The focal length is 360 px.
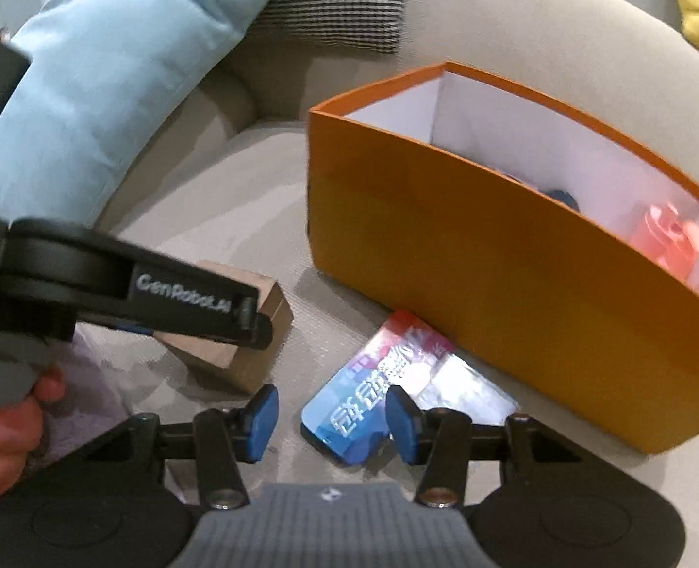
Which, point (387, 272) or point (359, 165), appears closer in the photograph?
point (359, 165)

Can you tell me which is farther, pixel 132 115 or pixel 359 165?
pixel 132 115

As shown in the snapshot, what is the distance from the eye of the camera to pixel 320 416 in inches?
6.96

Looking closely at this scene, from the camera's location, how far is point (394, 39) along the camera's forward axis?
33.2 centimetres

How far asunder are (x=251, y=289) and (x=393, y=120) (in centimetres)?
20.1

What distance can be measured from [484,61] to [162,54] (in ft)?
1.044

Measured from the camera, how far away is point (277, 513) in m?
0.048

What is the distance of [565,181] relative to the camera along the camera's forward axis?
0.296m

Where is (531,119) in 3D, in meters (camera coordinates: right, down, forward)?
(0.168, -0.154, 0.281)

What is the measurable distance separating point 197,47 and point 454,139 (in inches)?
10.47

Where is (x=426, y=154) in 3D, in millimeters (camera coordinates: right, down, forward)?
(34, -57, 149)

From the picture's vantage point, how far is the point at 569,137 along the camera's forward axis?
26.8 cm

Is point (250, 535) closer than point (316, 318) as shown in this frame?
Yes

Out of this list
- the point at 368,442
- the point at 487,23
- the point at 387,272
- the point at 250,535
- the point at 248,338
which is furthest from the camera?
the point at 487,23

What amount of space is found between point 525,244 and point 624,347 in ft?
0.251

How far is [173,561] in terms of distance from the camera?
35 millimetres

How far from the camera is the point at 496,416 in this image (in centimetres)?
15.0

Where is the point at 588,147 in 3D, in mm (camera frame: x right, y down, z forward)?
(217, -128, 262)

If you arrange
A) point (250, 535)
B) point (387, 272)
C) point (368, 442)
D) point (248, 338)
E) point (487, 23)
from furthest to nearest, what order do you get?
point (487, 23), point (387, 272), point (368, 442), point (248, 338), point (250, 535)

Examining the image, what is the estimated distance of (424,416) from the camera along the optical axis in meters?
0.098

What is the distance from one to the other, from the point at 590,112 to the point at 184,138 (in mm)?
464

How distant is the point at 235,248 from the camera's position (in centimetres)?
27.4

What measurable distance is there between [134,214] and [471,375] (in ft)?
1.073
